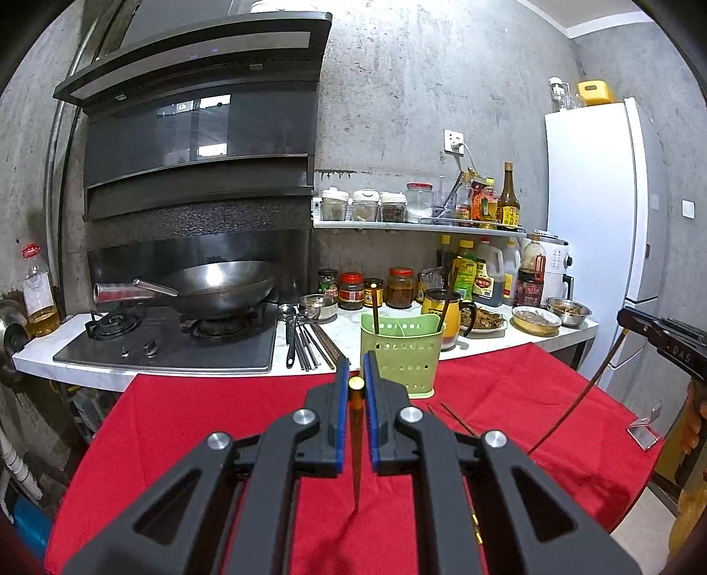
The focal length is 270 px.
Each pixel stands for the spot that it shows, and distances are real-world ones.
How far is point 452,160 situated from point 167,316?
1135 mm

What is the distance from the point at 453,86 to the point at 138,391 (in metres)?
1.352

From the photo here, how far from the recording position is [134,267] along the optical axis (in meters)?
0.747

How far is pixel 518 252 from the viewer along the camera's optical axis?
2.991ft

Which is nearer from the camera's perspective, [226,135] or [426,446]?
[426,446]

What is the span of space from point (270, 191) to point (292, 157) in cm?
12.5

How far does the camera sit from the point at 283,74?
0.599 meters

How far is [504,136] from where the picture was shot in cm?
87.2

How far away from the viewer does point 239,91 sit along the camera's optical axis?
23.82 inches

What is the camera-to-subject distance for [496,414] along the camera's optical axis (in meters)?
0.393

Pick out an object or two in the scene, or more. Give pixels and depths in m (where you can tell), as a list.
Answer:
- red tablecloth (173, 424): 0.335 m
- table (508, 341): 0.664 m
- chopstick (356, 442)

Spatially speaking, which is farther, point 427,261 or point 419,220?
point 427,261

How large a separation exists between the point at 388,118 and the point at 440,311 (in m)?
0.678

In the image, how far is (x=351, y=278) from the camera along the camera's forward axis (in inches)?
34.39

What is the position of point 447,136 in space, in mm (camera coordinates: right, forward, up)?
(351, 837, 598)

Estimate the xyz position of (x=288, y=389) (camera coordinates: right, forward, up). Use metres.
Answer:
(-0.117, 0.469, -0.165)

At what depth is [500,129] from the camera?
858 mm

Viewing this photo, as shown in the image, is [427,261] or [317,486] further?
[427,261]
